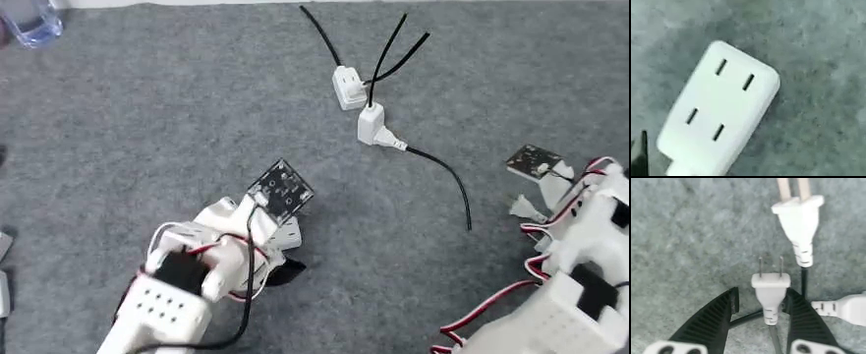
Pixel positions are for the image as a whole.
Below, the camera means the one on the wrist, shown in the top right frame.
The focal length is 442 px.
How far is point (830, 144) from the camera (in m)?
0.174
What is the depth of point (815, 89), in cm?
18.0
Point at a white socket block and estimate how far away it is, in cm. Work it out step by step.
Position in the image: (718, 111)
Endpoints: (684, 167), (750, 56)
Span in the image = sqrt((750 - 684)^2 + (167 - 56)^2) = 129 px
Physical span: about 5.0 cm
Depth = focal length * physical span / span in the image = 442 * 5.0 / 129 = 17.1 cm
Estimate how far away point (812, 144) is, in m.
0.176
